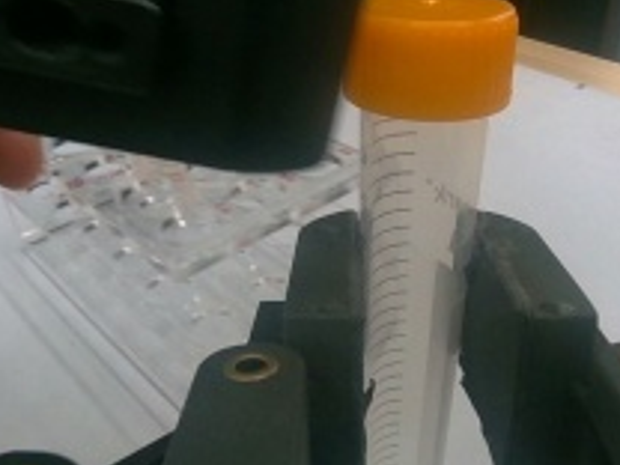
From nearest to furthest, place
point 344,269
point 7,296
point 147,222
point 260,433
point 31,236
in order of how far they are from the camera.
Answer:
point 260,433 < point 344,269 < point 147,222 < point 7,296 < point 31,236

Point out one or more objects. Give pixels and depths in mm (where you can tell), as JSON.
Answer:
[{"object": "orange screw cap", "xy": [433, 61], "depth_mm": 66}, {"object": "clear plastic rack", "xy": [183, 216]}]

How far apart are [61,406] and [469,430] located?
139mm

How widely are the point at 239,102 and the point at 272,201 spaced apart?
0.132 metres

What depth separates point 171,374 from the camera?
23.4 cm

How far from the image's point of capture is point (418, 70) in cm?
6.6

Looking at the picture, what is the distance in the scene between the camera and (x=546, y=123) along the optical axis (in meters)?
0.377

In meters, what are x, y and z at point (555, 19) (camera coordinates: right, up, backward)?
(0.529, 0.457, -1.378)

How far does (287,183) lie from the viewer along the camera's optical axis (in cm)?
20.3

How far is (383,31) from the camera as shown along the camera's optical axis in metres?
0.065

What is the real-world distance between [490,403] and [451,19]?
0.155 ft

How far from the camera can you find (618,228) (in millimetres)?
289

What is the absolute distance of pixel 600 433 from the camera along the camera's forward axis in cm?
6.6

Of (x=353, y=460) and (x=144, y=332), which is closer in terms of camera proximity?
(x=353, y=460)

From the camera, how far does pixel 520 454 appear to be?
0.246 ft

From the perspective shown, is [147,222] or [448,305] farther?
[147,222]

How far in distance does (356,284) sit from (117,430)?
166 millimetres

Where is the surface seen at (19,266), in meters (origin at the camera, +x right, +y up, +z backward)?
(-0.126, -0.016, -0.295)
